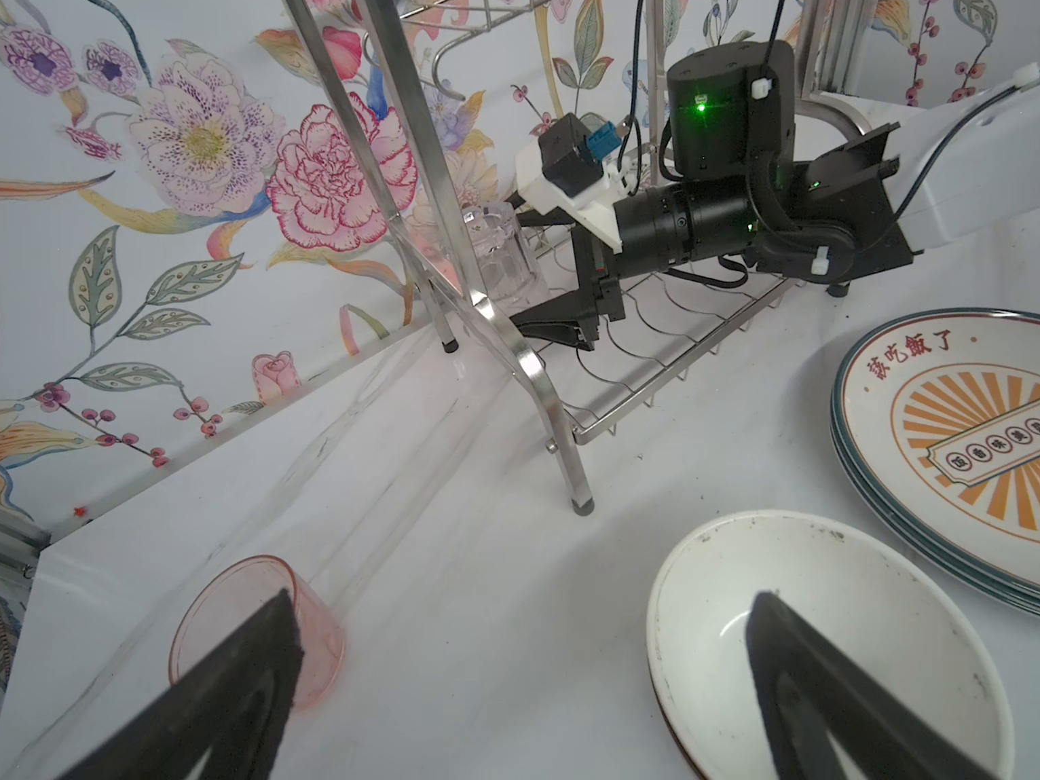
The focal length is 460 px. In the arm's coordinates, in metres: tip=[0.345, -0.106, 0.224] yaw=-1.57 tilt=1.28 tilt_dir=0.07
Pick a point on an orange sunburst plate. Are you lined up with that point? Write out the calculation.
Orange sunburst plate: at (1021, 451)
Spot straight below the gripper: (613, 774)
Gap right in the picture ≈ 0.275 m
Gap up in the picture ≈ 0.132 m
Picture right, in the arm's axes = (cos(yaw), sin(yaw)) = (cos(-1.57), sin(-1.57)) = (0.001, -1.000)
Picture up, in the arm's axes = (-sin(yaw), cos(yaw)) = (1.000, 0.001)
Move = gap right × picture right + gap up × picture up = 0.275 × (0.001, -1.000) + 0.132 × (1.000, 0.001) = (0.132, -0.275) m
New position = tip + move = (0.345, -0.106) + (0.132, -0.275) = (0.477, -0.381) m
Distance to move = √(0.132² + (-0.275)²) = 0.305 m
Lined up (within 0.02 m)? 0.305 ≥ 0.02, so no
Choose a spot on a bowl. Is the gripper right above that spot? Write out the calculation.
Bowl: at (867, 601)
Spot straight below the gripper: (613, 774)
Gap right in the picture ≈ 0.125 m
Gap up in the picture ≈ 0.043 m
Picture right, in the arm's axes = (cos(yaw), sin(yaw)) = (cos(-1.57), sin(-1.57)) = (0.001, -1.000)
Picture up, in the arm's axes = (-sin(yaw), cos(yaw)) = (1.000, 0.001)
Move = gap right × picture right + gap up × picture up = 0.125 × (0.001, -1.000) + 0.043 × (1.000, 0.001) = (0.043, -0.125) m
New position = tip + move = (0.345, -0.106) + (0.043, -0.125) = (0.388, -0.231) m
Distance to move = √(0.043² + (-0.125)²) = 0.132 m
Lined up (within 0.02 m)? 0.132 ≥ 0.02, so no
